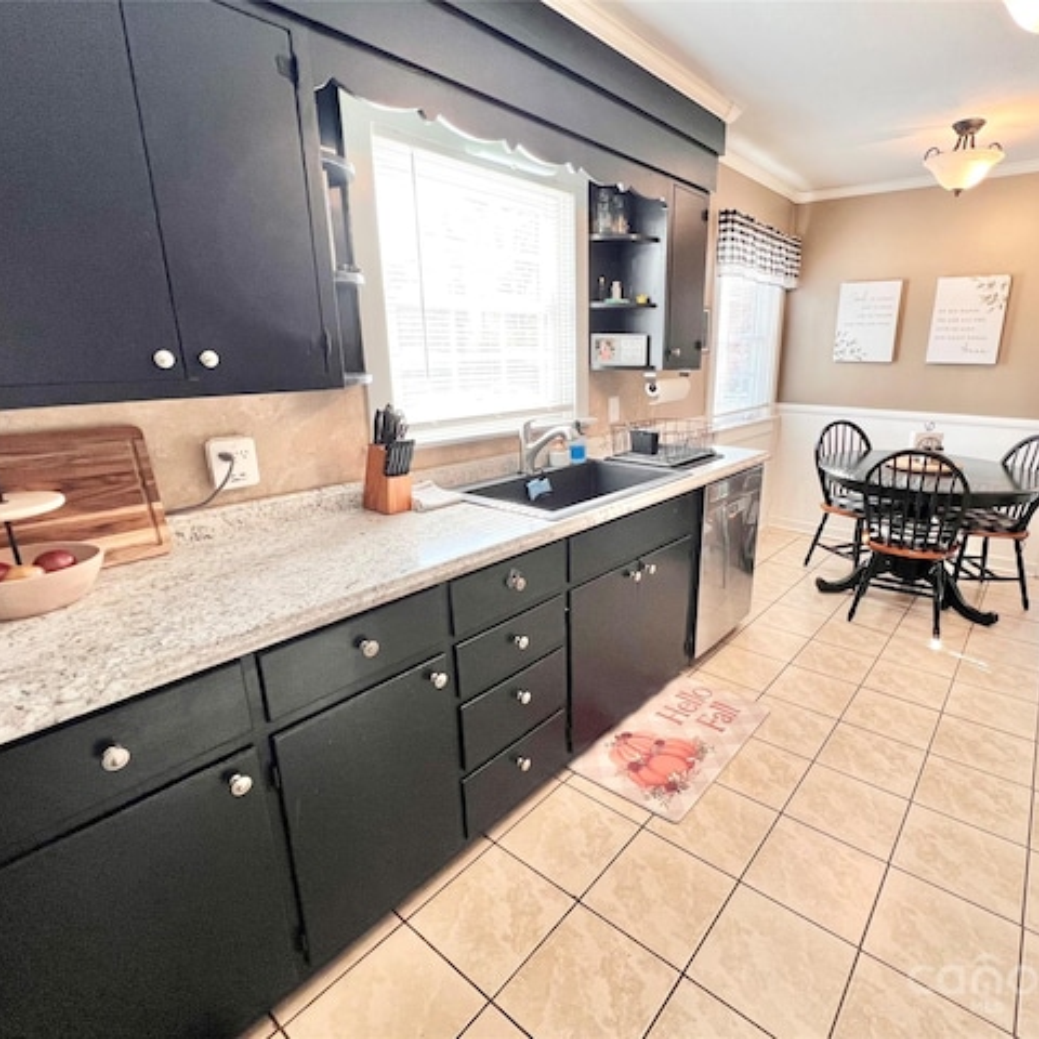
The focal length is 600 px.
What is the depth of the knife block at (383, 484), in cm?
171.8
